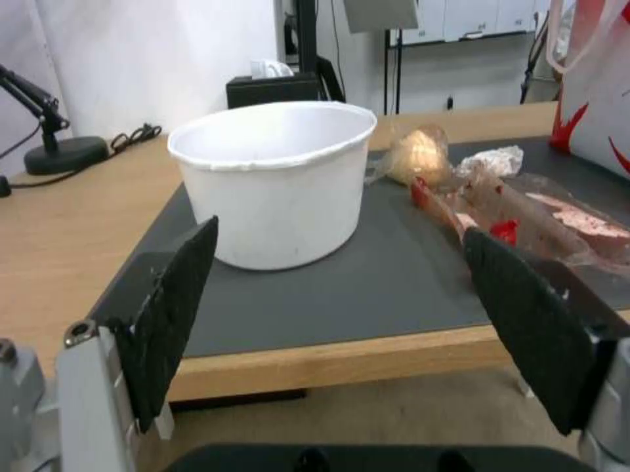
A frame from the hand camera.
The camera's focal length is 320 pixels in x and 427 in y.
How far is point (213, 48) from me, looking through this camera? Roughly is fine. Roughly 32 inches.
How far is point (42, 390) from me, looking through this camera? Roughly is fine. Roughly 3 inches.
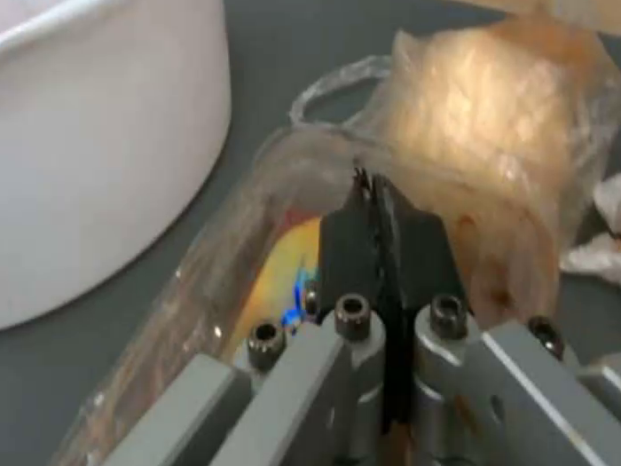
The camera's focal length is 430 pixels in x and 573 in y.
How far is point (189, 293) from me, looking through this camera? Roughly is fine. Roughly 7 inches.
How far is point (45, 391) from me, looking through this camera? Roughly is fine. Roughly 7 inches.
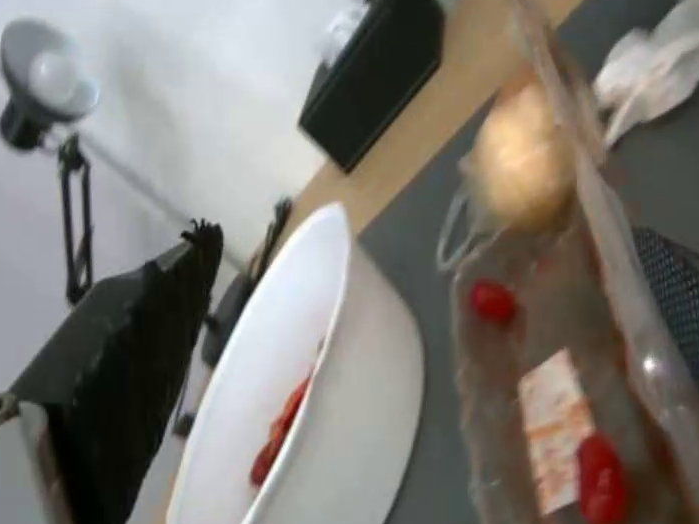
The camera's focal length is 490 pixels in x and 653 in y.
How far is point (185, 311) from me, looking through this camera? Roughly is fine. Roughly 4 inches.
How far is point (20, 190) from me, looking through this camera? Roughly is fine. Roughly 40 inches.
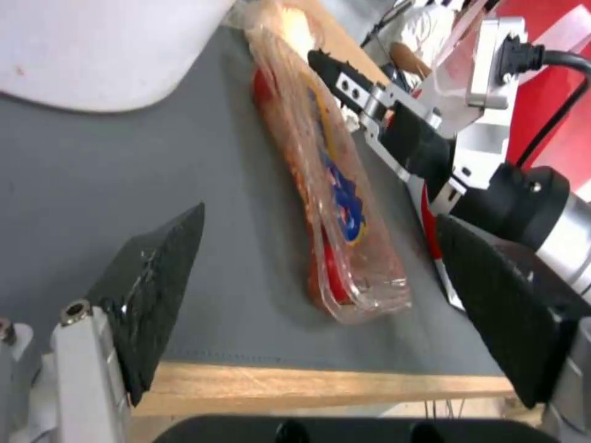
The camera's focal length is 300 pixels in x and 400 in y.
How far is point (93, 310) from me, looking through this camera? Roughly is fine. Roughly 3 inches.
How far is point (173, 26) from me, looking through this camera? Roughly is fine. Roughly 5 inches.
